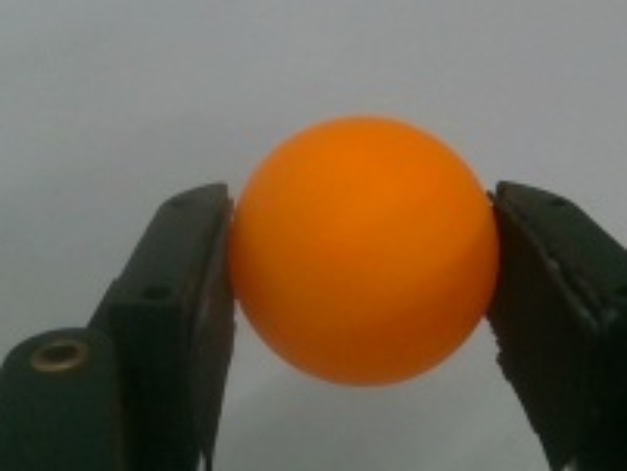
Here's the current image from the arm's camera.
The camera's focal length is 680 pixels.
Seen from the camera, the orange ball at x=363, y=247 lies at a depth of 3 in.
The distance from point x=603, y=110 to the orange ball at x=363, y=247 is 8 in.
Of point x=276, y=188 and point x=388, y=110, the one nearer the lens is point x=276, y=188.
